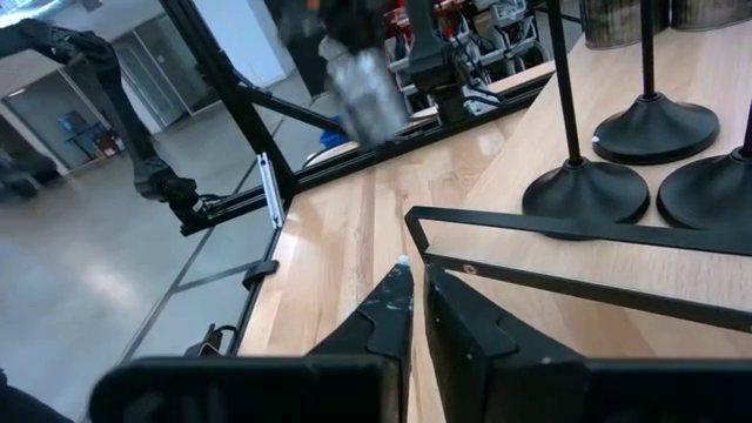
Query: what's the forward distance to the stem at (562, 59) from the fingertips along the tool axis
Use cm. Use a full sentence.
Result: The fingertips would draw level with the stem at (562, 59) after a forward move of 11 cm.
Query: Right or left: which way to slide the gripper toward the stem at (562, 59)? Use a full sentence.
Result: With the gripper as reference, the stem at (562, 59) sits to the right.
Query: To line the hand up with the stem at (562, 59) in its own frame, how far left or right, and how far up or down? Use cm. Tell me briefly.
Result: Go 8 cm to the right and 6 cm up.
